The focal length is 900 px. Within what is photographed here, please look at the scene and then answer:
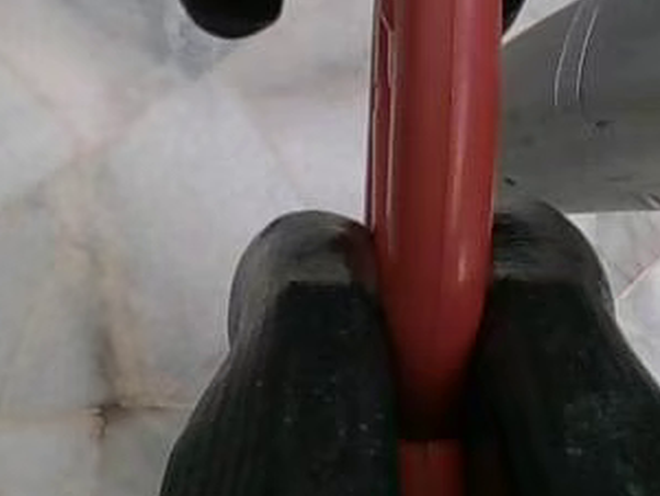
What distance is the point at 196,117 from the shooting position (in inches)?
35.76

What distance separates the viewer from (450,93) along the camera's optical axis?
6.8 cm

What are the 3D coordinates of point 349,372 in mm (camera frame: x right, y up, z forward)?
(1, -9, 64)

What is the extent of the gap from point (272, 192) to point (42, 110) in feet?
0.813

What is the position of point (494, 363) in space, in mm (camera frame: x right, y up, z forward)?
(12, -9, 68)

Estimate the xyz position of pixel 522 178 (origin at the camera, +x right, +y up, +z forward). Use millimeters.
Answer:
(86, 31, 395)

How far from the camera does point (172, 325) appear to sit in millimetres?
849

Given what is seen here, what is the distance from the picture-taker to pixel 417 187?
69mm

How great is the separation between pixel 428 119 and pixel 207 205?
827 millimetres

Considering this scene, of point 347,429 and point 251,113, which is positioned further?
point 251,113

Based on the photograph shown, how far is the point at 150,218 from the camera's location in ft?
2.872

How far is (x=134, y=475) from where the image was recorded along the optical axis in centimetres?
81.1

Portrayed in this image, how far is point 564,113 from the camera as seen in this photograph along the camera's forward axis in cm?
34.8

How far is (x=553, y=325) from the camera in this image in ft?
0.224

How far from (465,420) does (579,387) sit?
1.1 cm

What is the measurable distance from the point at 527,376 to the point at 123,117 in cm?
87.8

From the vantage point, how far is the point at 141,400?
0.828 meters

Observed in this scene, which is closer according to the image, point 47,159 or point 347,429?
point 347,429

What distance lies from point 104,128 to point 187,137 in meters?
0.084

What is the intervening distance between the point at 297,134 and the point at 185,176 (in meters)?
0.122
